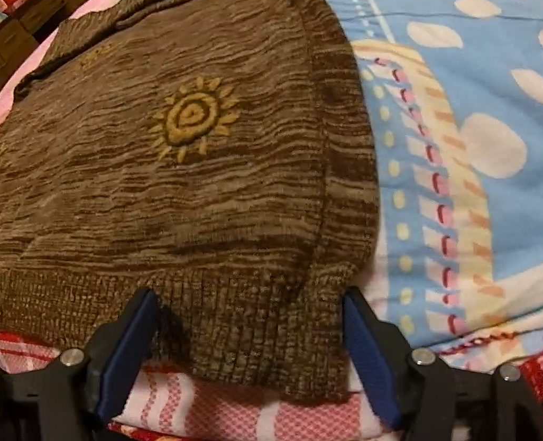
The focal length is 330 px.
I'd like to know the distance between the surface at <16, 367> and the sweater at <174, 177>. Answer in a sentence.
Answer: The distance of the surface at <16, 367> from the sweater at <174, 177> is about 0.161 metres.
